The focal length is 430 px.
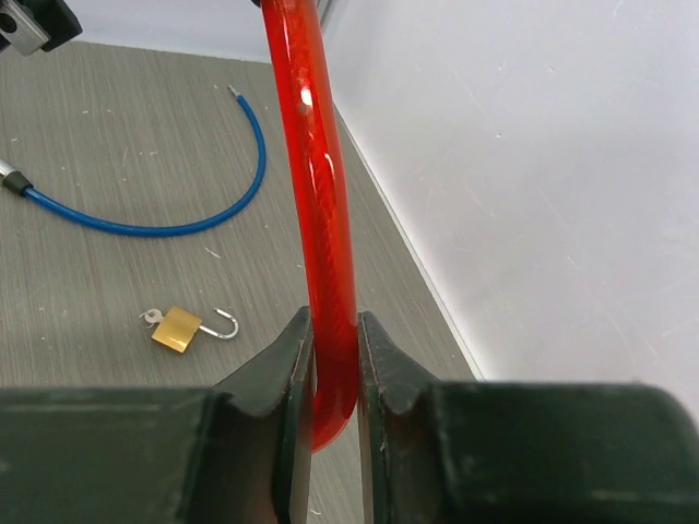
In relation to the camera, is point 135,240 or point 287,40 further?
point 135,240

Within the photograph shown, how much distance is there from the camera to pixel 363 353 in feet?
0.35

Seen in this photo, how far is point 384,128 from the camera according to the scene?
78.2 cm

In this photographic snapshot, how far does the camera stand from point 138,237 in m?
0.55

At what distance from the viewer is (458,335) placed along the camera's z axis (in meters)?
0.68

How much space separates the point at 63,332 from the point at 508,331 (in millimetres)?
569

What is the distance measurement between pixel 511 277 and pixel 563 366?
0.14m

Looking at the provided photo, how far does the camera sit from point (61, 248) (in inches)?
19.80

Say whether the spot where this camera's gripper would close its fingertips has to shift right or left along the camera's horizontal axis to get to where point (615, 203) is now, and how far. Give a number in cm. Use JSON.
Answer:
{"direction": "right", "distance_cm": 31.1}

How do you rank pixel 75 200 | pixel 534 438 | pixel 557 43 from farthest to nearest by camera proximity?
pixel 75 200, pixel 557 43, pixel 534 438

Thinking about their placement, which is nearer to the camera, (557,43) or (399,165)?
(557,43)

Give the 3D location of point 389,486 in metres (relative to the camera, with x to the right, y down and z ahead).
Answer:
(0.007, 0.033, 0.063)

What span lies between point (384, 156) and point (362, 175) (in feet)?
0.18

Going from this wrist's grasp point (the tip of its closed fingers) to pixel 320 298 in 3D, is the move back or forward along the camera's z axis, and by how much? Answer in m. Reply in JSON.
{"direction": "back", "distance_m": 0.038}

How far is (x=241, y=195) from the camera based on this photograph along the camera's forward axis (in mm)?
653

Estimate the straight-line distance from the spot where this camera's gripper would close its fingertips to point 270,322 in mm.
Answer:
427

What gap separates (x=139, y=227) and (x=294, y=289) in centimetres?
21.7

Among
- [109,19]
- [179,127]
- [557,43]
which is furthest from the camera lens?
[109,19]

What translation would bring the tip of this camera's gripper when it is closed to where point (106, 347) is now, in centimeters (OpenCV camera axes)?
(-25.8, 7.1, 31.7)

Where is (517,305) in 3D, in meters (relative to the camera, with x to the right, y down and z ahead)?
(0.247, 0.054, 0.609)

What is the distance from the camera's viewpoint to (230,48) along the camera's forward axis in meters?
0.85

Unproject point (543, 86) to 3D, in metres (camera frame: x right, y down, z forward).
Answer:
(0.249, -0.225, 0.531)

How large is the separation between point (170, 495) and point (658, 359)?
57.6 cm

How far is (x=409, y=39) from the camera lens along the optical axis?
702mm

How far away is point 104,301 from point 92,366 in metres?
0.08

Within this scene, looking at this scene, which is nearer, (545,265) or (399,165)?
(545,265)

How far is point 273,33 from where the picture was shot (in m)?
0.10
